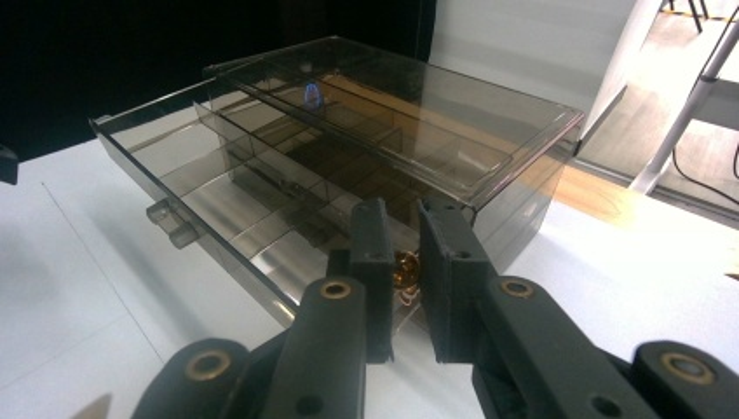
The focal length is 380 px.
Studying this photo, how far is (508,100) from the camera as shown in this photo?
0.246 meters

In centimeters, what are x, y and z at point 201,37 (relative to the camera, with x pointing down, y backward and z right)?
(-42.1, -92.7, -41.3)

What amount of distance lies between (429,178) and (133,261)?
0.222 m

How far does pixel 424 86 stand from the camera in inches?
10.67

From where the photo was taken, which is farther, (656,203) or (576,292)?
(656,203)

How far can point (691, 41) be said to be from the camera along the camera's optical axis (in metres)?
2.821

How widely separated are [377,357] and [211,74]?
10.27 inches

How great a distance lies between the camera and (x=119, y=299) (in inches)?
9.61

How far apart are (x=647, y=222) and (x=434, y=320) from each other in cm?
34.1

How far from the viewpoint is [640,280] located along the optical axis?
0.259 m

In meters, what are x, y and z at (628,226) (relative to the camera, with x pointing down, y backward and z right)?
(0.015, -0.329, 0.227)

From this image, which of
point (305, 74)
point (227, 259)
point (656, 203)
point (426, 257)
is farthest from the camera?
point (656, 203)

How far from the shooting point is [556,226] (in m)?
0.300

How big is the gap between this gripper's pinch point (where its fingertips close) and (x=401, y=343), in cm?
13.3

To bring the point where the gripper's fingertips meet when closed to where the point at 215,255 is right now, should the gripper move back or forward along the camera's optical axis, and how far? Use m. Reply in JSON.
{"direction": "forward", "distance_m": 0.066}

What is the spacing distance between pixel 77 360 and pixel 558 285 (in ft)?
0.980

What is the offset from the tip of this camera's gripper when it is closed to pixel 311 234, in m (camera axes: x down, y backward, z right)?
(0.012, -0.165, -0.051)

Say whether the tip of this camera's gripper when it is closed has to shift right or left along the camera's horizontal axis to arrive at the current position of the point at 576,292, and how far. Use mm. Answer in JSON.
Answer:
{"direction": "right", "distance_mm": 129}

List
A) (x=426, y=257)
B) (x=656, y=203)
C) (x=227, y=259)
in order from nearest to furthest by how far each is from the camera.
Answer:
(x=426, y=257) → (x=227, y=259) → (x=656, y=203)

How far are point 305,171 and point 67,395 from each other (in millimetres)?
173

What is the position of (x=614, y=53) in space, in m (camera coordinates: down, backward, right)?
(-0.539, -1.303, 0.851)

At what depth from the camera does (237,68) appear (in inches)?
11.06

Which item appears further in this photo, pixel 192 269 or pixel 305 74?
pixel 305 74

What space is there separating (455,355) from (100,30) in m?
0.955

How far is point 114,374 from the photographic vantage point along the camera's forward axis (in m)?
0.207

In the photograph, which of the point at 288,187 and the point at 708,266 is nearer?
the point at 288,187

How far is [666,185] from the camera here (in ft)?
4.667
